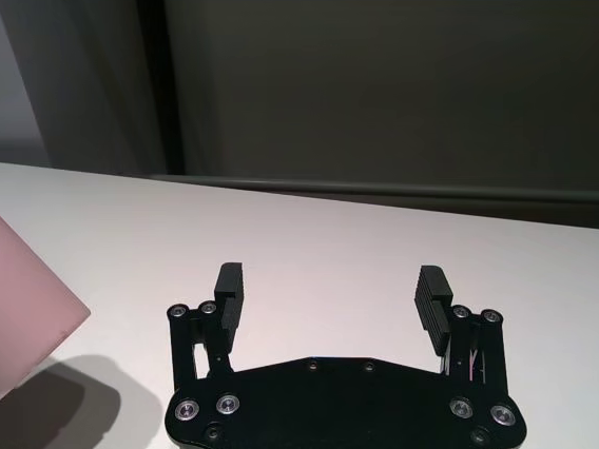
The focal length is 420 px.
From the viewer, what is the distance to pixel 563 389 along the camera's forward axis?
9.93 inches

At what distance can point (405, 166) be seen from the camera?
92.5 centimetres

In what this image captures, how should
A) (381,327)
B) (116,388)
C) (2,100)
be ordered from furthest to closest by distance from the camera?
(2,100), (381,327), (116,388)

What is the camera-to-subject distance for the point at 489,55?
791 mm

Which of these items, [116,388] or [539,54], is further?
[539,54]

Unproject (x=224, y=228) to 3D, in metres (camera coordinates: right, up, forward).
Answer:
(-0.076, -0.004, 0.422)

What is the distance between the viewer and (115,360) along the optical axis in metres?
0.276

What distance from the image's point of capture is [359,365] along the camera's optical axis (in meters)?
0.116

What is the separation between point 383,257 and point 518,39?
64.4 centimetres

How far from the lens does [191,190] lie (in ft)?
1.632

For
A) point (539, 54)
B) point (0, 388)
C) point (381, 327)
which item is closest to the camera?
point (0, 388)

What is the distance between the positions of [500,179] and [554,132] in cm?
13.9

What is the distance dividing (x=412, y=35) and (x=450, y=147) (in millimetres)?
246

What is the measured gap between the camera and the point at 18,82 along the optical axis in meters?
0.562

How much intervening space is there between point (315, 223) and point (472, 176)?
2.060ft

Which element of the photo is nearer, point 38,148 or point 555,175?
point 38,148

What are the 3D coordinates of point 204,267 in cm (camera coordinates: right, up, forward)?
(-8.4, -3.7, 36.5)

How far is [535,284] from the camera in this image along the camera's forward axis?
339 mm

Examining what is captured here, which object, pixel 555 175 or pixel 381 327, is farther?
pixel 555 175

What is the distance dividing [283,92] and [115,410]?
0.742 metres

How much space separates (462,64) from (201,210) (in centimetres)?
62.6

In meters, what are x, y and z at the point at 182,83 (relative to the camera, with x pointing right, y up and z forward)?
(-0.254, 0.307, 0.907)

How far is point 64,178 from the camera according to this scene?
0.531 m
